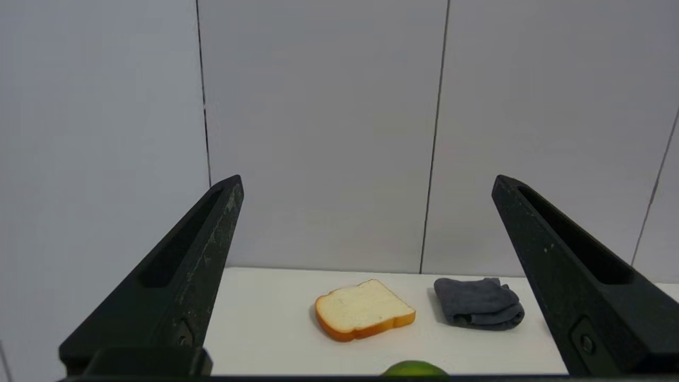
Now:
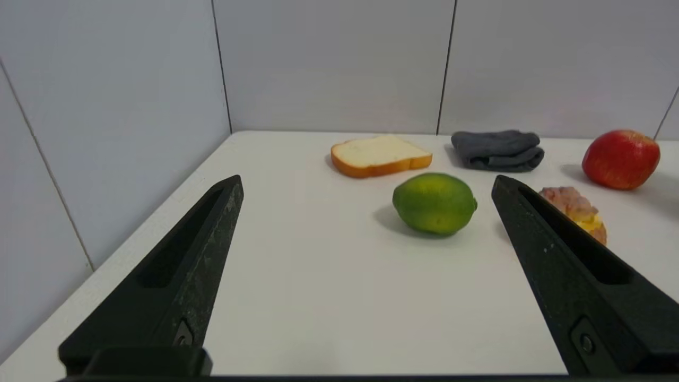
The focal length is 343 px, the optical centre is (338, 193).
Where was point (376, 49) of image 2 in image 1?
[359, 197]
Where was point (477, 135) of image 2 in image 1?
[458, 286]
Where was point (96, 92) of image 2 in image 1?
[82, 294]
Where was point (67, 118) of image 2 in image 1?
[47, 336]
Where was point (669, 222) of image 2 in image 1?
out of view
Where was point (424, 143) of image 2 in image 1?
[408, 286]
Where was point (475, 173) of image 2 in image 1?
[458, 330]
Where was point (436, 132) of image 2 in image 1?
[419, 272]
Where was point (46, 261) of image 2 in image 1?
out of view
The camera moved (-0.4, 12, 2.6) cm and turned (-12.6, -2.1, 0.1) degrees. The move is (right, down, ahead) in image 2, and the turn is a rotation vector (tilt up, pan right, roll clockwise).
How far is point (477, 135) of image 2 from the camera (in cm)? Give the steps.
Match in image 1: (458, 286)
Lens distortion: small
Corrected for the turn = (458, 286) rotated by (12.6, 2.1, -0.1) degrees = (468, 209)
Parallax in y = 209 - 135 = 74 px
Pixels from centre = 209 - 193 = 16 px
Depth = (focal length * move down - pixels from centre * move ahead) / parallax = (343 * 12 - 16 * 2.6) / 74 = (4116 - 41.6) / 74 = 4074.4 / 74 = 55.1 cm
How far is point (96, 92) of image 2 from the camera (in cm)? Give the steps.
Match in image 1: (82, 294)
Lens distortion: small
Corrected for the turn = (82, 294) rotated by (12.6, 2.1, -0.1) degrees = (110, 215)
Parallax in y = 215 - 92 = 123 px
Pixels from centre = 215 - 193 = 22 px
Depth = (focal length * move down - pixels from centre * move ahead) / parallax = (343 * 12 - 22 * 2.6) / 123 = (4116 - 57.2) / 123 = 4058.8 / 123 = 33.0 cm
